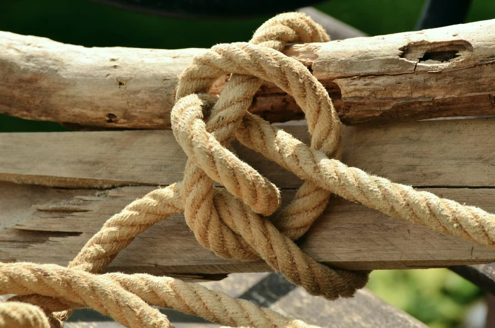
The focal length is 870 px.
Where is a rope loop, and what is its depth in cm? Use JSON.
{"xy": [239, 177], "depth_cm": 73.5}
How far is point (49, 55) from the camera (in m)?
0.826
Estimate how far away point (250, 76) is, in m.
0.761
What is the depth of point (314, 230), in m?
0.774
